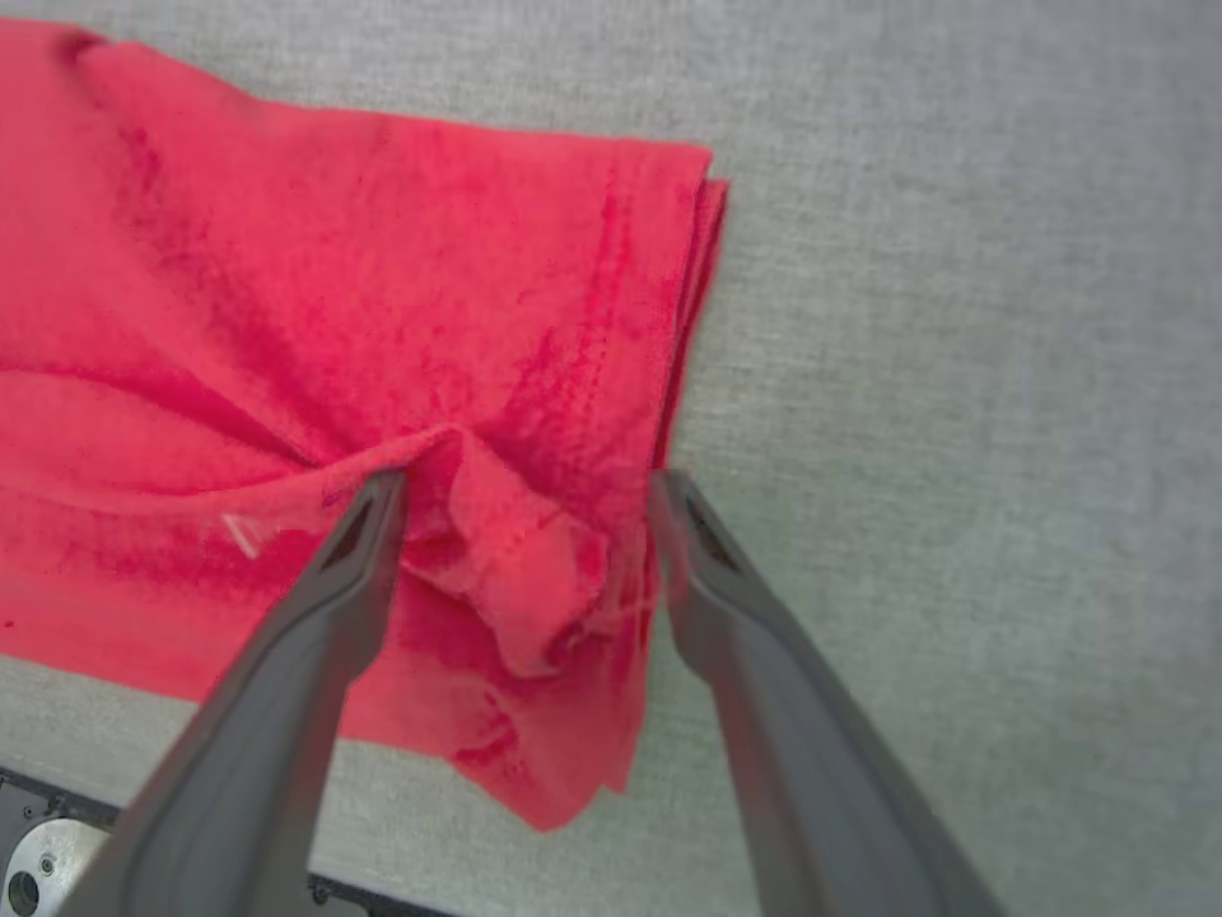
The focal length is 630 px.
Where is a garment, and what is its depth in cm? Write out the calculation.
Position in the image: (120, 297)
Opposite edges: (115, 679), (228, 87)
Size in pixels = sqrt((228 - 115)^2 + (679 - 87)^2) = 603 px
Actual size: about 13.3 cm
Depth = focal length * actual size / size in pixels = 630 * 13.3 / 603 = 13.9 cm
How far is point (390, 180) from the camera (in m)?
0.121
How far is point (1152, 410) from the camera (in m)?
0.106
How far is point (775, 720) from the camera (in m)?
0.068
